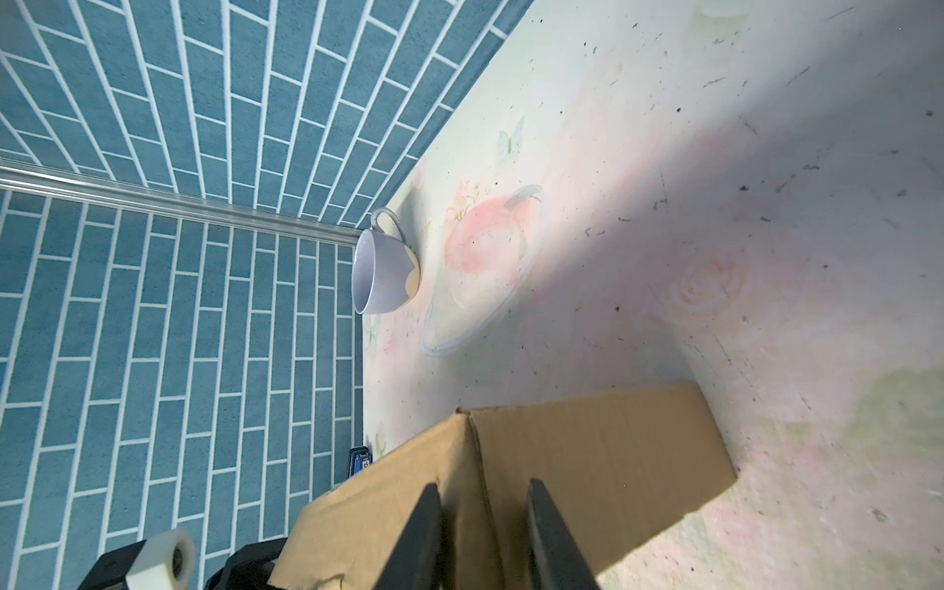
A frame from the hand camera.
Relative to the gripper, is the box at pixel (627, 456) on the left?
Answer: no
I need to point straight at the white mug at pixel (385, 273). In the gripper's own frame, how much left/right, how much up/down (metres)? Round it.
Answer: Go 0.13 metres left and 0.08 metres down.
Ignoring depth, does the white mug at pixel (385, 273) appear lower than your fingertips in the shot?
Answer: No.
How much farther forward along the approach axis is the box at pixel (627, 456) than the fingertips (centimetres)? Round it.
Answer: 3 centimetres along the approach axis.
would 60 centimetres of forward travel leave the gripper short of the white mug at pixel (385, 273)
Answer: no
